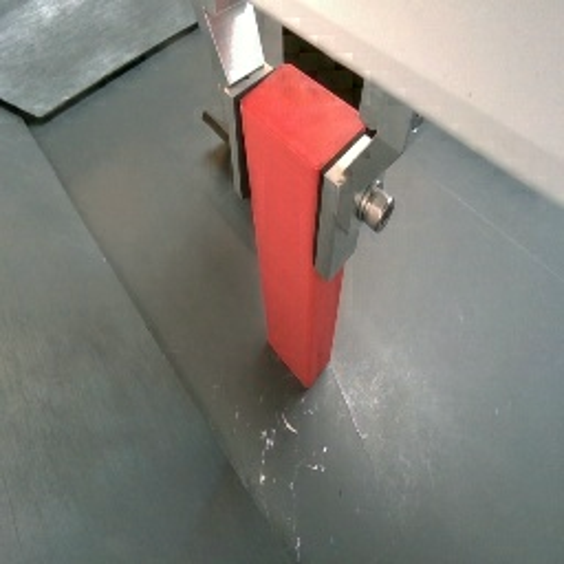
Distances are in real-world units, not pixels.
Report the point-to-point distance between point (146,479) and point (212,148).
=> Somewhere around 9.4 inches.
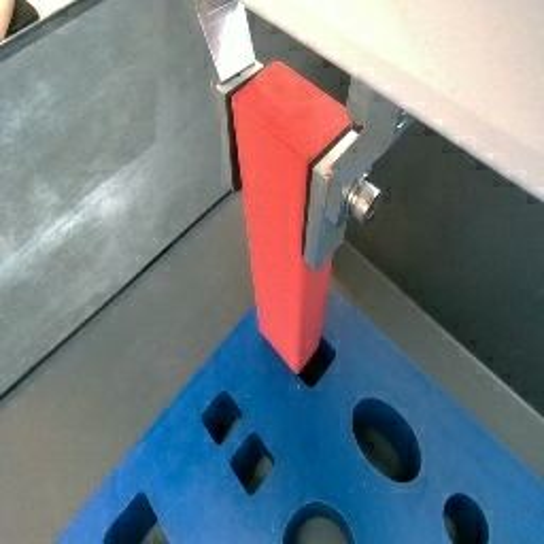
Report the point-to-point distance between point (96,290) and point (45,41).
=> Somewhere around 7.9 inches.
